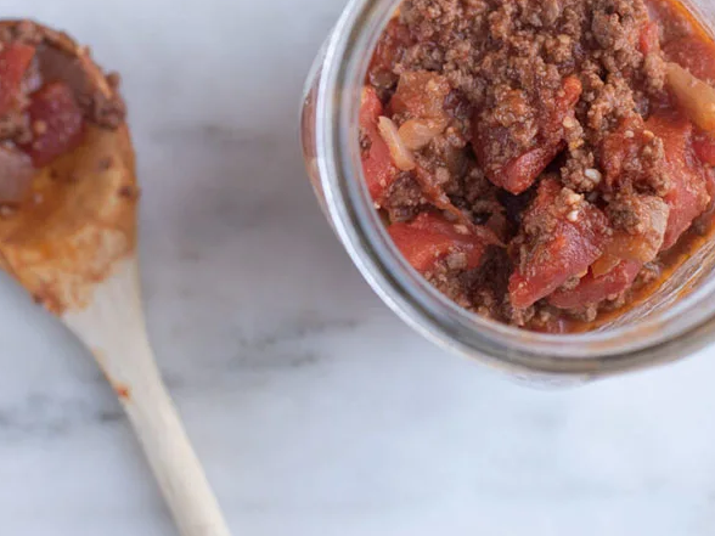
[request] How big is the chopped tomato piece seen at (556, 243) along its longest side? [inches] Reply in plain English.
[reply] The object referred to as the chopped tomato piece seen at (556, 243) is roughly 0.8 in long.
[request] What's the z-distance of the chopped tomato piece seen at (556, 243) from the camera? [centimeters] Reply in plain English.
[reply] From the viewpoint of this photo, the chopped tomato piece seen at (556, 243) is 23.5 cm away.
